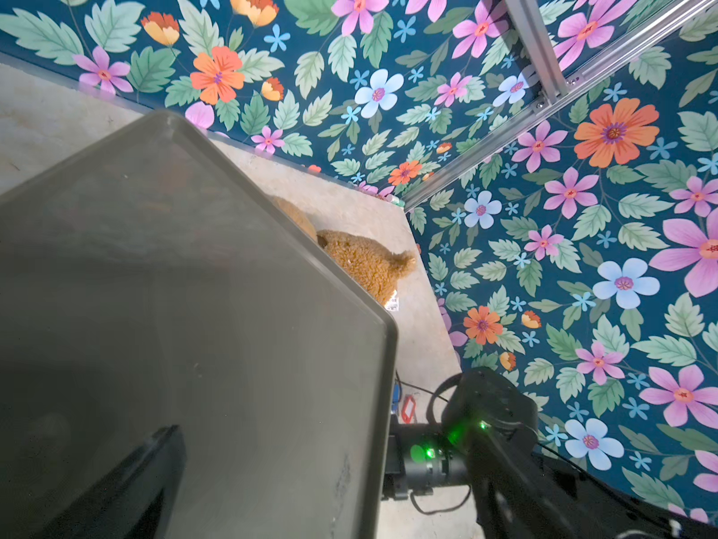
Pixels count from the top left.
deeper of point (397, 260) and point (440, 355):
Point (440, 355).
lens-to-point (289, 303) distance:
0.172 m.
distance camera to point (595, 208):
0.654 m.
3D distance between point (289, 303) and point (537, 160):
0.745 m.
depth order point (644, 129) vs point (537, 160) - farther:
Point (537, 160).
